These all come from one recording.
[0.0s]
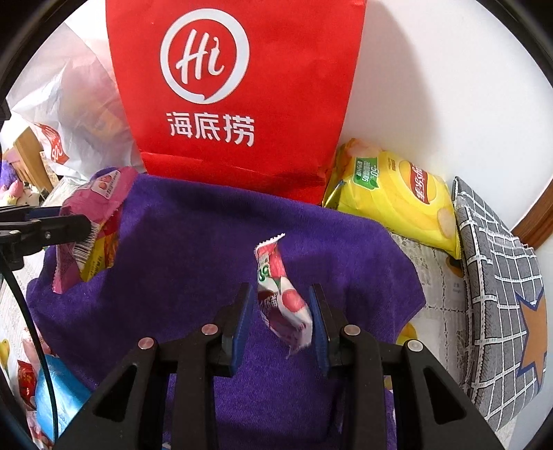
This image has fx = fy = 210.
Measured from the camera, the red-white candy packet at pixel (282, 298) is 104 millimetres away.
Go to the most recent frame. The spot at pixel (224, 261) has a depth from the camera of 180 millimetres.
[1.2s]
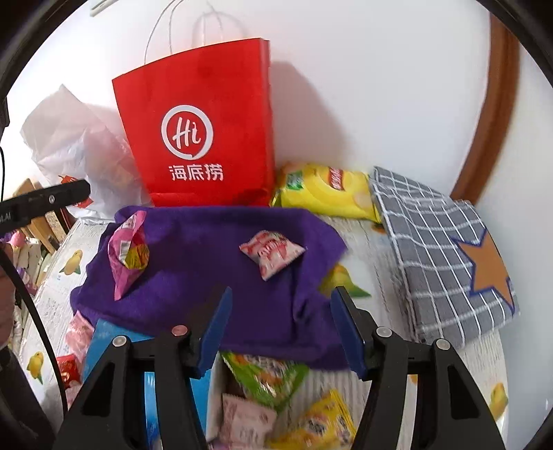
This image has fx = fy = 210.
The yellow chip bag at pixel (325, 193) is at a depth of 336 millimetres.
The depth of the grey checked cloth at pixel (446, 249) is 277 millimetres.
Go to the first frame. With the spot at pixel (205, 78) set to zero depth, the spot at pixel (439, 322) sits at 33 millimetres.
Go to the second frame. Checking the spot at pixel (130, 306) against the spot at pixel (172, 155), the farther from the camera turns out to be the spot at pixel (172, 155).
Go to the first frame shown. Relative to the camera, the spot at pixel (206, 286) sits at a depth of 166 millimetres.
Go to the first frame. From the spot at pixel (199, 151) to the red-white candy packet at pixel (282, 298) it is 158 millimetres.
